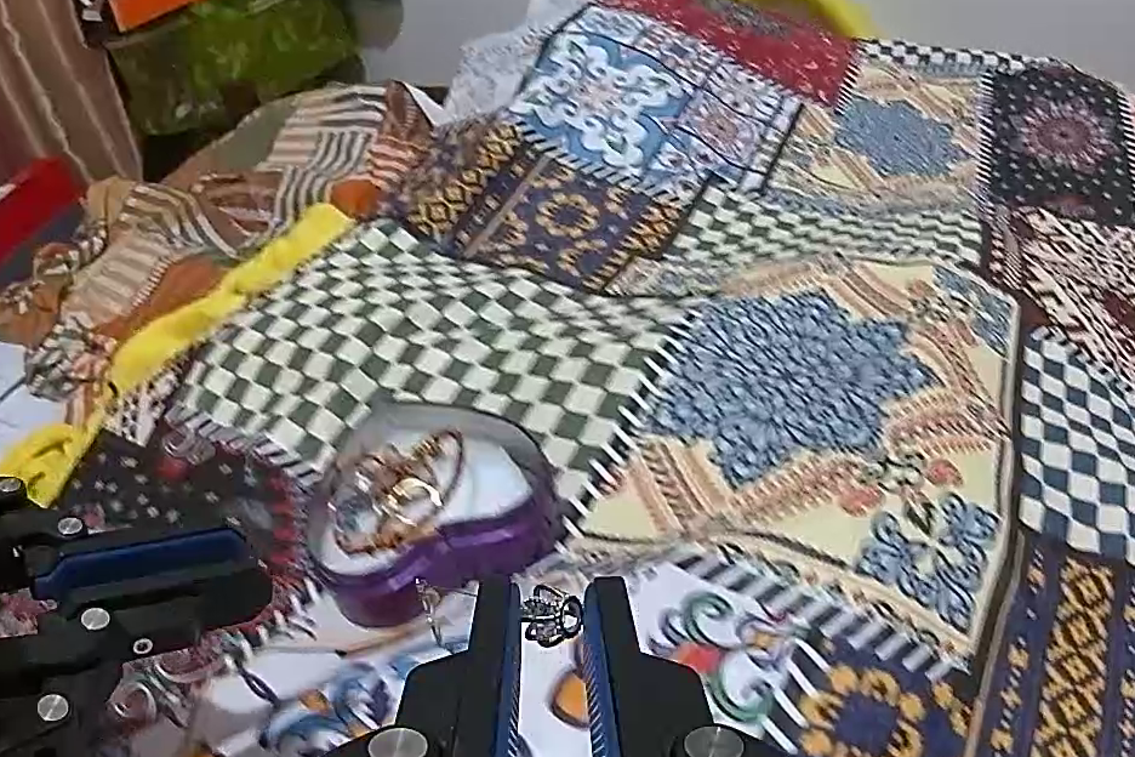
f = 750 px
Could you tell me the width of the purple heart-shaped jewelry box? 0.097 m
Where along the depth axis is the purple heart-shaped jewelry box, counting from the camera? 0.283 m
